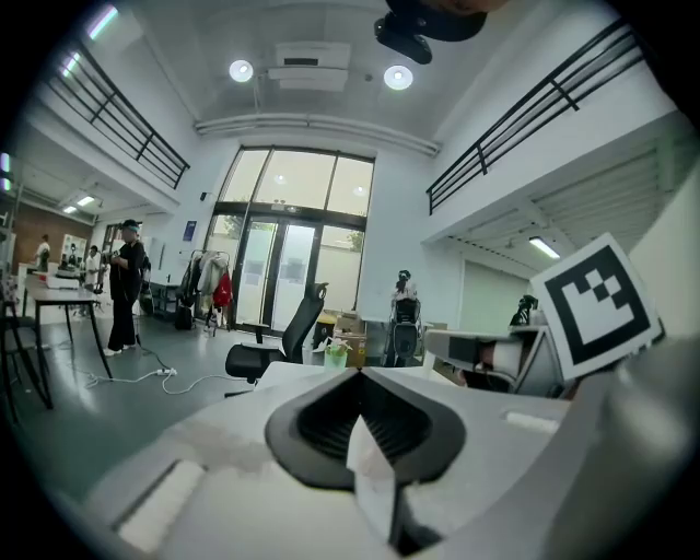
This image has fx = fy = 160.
Q: What's the camera depth reading for the surface at (x=452, y=259) (feet)? Roughly is fine.
A: The depth is 11 feet.
Q: What's the camera depth reading for the surface at (x=469, y=235) (feet)? Roughly is fine.
A: The depth is 10 feet.
Q: What's the camera depth reading for the surface at (x=252, y=206) (feet)? Roughly is fine.
A: The depth is 10 feet.
Q: What's the camera depth reading for the surface at (x=404, y=244) (feet)? Roughly is fine.
A: The depth is 11 feet.
Q: What's the camera depth reading for the surface at (x=429, y=203) (feet)? Roughly is fine.
A: The depth is 11 feet.
Q: What's the camera depth reading for the surface at (x=458, y=251) (feet)? Roughly is fine.
A: The depth is 11 feet.
Q: Report the depth value at the surface at (x=318, y=284). Give it in feet. Roughly is fine.
A: Its depth is about 5 feet.
